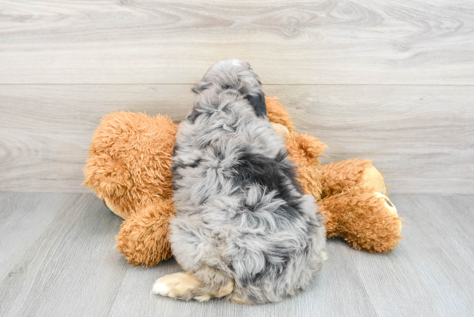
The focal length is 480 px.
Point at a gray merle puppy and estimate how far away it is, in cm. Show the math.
Position in the image: (237, 199)
Endpoints: (220, 61), (251, 303)
Size in the image = √((251 − 220)² + (303 − 61)²) = 244 px
True size ≈ 29.1 cm
Distance = focal length × true size ÷ size in the image = 480 × 29.1 ÷ 244 = 57.2 cm
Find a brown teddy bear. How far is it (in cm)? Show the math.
Position in the image: (151, 189)
Endpoints: (86, 172), (393, 206)
Size in the image = √((393 − 86)² + (206 − 172)²) = 309 px
True size ≈ 43.6 cm
Distance = focal length × true size ÷ size in the image = 480 × 43.6 ÷ 309 = 67.7 cm
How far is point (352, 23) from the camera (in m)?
0.745
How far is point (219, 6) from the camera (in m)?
0.737
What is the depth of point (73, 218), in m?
0.762
